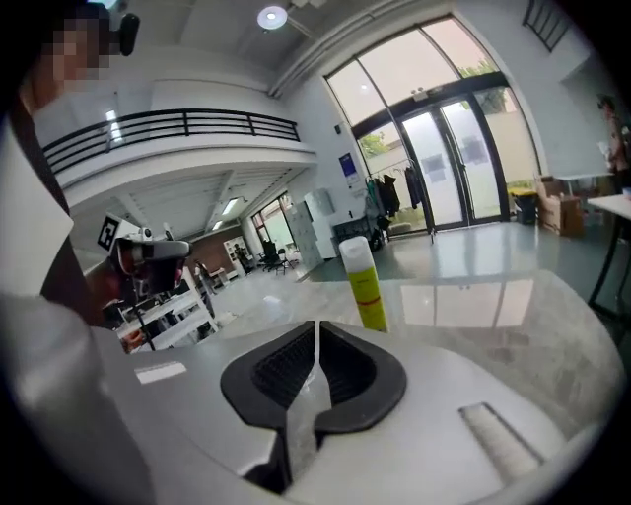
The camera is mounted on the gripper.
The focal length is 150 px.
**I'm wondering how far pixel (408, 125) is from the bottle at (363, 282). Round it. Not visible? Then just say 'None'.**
11 feet

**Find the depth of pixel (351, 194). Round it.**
10 feet

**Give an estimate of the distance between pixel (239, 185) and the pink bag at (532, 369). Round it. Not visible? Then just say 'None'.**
None

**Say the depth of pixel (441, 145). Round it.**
6 feet

